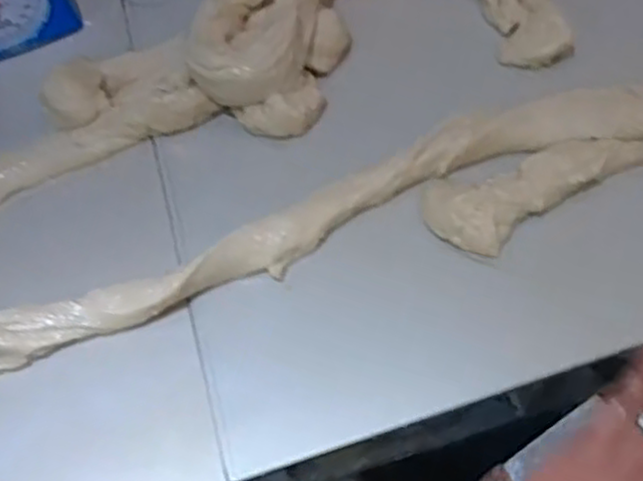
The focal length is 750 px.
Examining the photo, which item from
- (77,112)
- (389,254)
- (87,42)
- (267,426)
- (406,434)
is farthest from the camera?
(406,434)

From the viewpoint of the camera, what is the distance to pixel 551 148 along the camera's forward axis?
0.55m

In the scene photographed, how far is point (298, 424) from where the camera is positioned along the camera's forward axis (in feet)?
1.64

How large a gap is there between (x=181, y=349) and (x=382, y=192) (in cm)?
18.6

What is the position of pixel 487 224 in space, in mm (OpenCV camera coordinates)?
(119, -11, 530)

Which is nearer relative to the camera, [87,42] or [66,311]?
[66,311]

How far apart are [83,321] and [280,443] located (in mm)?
170

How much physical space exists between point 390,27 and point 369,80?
0.169 ft

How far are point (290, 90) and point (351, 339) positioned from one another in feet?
0.71

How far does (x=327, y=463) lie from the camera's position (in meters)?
1.03

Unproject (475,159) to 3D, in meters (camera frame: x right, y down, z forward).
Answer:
(0.117, -0.062, 0.566)

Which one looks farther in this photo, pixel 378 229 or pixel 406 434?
pixel 406 434

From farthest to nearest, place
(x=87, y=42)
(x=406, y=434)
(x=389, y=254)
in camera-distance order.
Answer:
1. (x=406, y=434)
2. (x=87, y=42)
3. (x=389, y=254)

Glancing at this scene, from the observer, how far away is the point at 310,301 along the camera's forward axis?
54.7 centimetres

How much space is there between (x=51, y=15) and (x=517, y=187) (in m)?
0.46

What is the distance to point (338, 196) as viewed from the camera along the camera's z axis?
55.9cm

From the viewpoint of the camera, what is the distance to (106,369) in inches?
21.31

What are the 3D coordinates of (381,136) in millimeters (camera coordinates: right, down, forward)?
(55, -95, 687)

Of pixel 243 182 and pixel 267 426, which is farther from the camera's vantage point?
pixel 243 182

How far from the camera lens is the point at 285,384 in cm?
51.6

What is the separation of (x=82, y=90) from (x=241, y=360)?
0.27 meters

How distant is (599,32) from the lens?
25.30 inches

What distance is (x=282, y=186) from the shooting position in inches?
26.67
